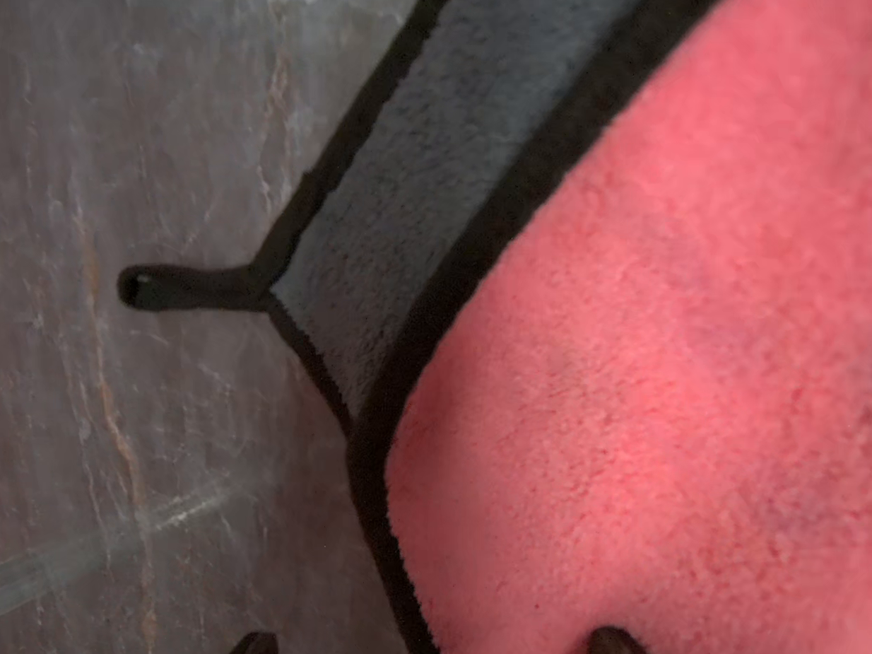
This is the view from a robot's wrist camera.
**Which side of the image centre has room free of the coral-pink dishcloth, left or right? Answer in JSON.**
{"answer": "left"}

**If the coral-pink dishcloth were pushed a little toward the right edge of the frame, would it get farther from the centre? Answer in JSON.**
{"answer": "yes"}

